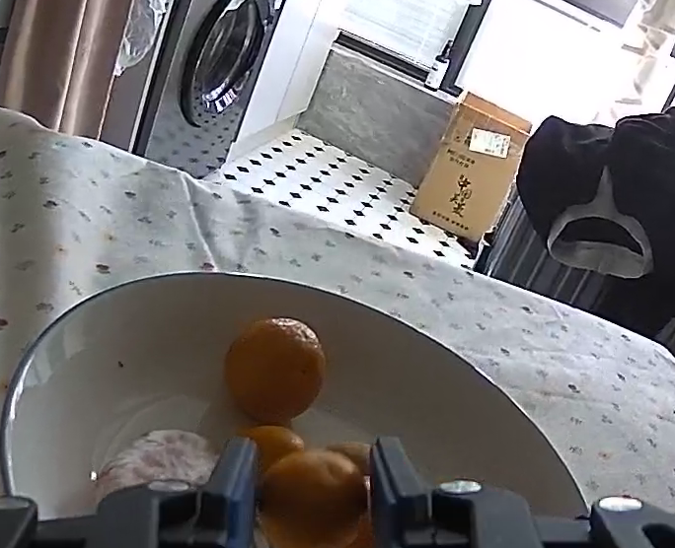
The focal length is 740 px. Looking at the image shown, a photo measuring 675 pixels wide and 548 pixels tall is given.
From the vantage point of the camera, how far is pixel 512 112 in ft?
8.516

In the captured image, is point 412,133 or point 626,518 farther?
point 412,133

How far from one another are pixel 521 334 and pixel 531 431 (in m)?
0.161

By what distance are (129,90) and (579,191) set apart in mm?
945

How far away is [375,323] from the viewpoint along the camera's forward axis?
12.17 inches

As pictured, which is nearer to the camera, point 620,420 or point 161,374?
point 161,374

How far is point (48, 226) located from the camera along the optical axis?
12.93 inches

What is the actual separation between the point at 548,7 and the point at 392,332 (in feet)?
8.148

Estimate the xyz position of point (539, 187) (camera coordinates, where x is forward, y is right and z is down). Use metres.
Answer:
(1.174, 0.333, -0.142)

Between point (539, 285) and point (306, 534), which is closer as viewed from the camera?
point (306, 534)

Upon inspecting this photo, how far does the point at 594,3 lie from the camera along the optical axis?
231.8 cm

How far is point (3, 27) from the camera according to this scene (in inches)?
39.90

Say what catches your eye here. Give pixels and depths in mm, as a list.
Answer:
- white plate (51, 373): 219 mm

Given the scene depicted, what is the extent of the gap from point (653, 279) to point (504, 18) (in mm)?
1730

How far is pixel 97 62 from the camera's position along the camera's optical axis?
1.192m

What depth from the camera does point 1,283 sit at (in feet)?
0.954

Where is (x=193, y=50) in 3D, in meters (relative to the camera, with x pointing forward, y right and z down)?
(1.636, -0.332, -0.522)

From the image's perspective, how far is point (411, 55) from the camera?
2.717 m
